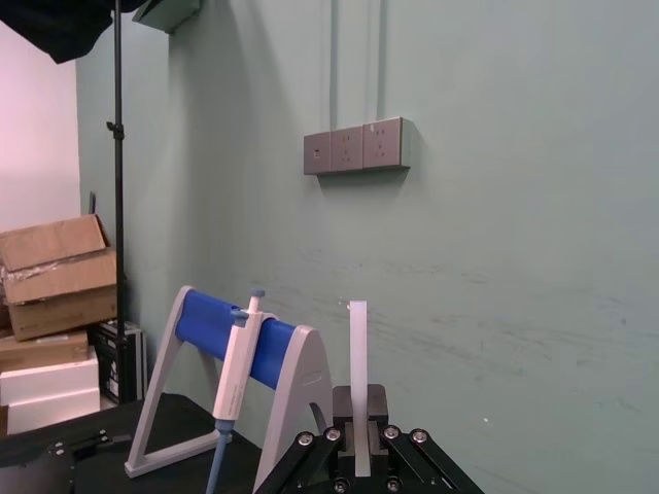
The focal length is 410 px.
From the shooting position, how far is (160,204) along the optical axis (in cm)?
151.2

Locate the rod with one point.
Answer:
(358, 350)

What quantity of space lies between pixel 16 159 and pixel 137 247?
1.032 m

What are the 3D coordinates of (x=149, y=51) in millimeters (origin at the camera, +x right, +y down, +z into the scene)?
(-696, -765, 1523)

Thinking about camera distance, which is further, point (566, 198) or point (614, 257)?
point (566, 198)

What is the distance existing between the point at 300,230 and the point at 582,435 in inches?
26.35

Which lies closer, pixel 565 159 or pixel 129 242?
pixel 565 159

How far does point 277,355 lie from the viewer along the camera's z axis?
44.4cm

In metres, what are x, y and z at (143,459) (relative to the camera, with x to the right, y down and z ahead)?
(-0.281, 0.305, 0.594)

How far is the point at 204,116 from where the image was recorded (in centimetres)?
126.4

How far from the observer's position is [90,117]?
6.914 feet

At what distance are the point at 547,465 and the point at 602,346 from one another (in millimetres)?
208

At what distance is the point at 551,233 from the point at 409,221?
0.247m

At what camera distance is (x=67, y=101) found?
87.40 inches

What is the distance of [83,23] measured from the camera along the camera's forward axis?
103.6cm

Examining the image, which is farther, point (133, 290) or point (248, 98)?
point (133, 290)

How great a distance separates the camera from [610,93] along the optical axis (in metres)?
0.538

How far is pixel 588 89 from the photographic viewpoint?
55.4cm
